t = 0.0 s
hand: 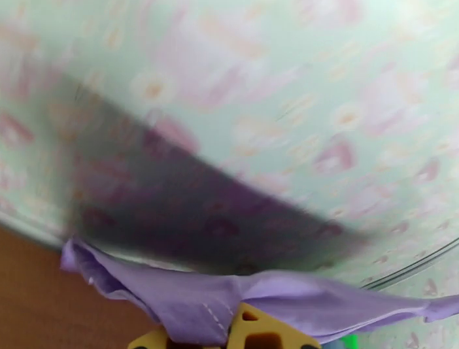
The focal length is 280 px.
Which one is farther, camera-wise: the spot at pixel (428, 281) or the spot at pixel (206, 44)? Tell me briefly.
The farther one is the spot at pixel (428, 281).
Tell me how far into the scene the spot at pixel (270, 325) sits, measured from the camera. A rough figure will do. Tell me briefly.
Roughly 7 centimeters from the viewpoint.
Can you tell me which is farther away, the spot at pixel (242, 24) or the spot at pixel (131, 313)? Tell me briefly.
The spot at pixel (131, 313).
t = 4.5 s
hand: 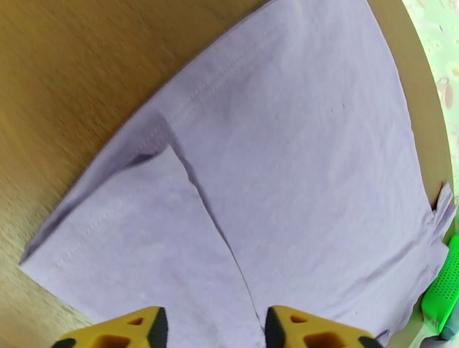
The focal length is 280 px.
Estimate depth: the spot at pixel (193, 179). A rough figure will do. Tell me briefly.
Approximately 16 centimeters.
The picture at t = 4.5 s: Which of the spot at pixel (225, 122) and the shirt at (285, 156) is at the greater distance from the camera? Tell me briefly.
I'd go with the shirt at (285, 156).
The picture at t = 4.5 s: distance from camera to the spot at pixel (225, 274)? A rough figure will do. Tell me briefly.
About 18 centimeters.
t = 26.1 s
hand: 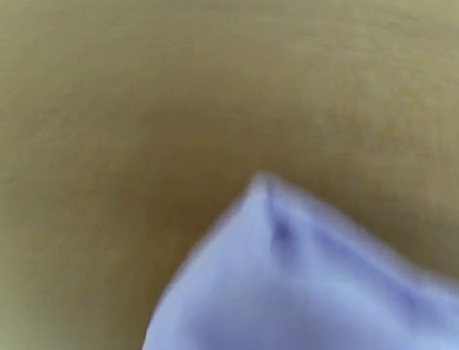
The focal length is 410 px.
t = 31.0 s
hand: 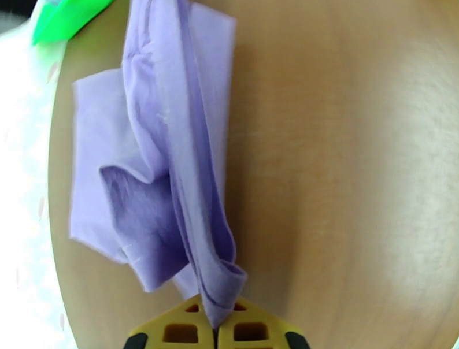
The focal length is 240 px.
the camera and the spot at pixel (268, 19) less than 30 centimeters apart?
yep
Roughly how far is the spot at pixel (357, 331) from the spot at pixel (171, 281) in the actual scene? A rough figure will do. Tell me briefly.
Roughly 19 centimeters in a straight line.
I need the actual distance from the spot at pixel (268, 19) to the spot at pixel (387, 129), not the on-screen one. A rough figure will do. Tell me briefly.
About 13 centimeters.
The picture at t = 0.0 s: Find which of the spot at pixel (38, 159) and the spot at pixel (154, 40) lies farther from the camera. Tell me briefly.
The spot at pixel (38, 159) is farther.
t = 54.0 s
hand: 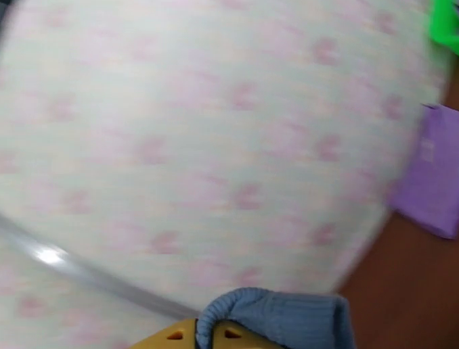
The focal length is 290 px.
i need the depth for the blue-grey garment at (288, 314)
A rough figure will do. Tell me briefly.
Roughly 8 centimeters.
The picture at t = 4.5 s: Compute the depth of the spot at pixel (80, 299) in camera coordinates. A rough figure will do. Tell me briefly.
I'd say 14 centimeters.
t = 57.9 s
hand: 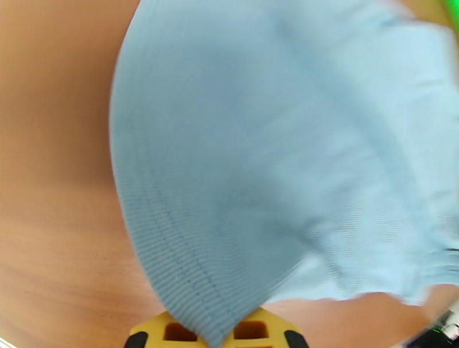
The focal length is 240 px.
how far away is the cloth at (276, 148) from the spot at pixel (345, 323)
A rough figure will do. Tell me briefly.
It's about 20 centimeters.
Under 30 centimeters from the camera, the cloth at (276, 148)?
yep
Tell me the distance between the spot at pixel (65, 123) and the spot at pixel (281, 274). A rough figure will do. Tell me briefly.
Roughly 19 centimeters.
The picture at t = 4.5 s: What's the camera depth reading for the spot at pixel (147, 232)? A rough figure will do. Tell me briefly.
Roughly 15 centimeters from the viewpoint.
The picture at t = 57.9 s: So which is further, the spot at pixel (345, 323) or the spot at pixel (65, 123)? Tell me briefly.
That's the spot at pixel (345, 323).
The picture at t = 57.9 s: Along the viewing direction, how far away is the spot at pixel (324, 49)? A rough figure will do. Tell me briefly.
I'd say 14 centimeters.
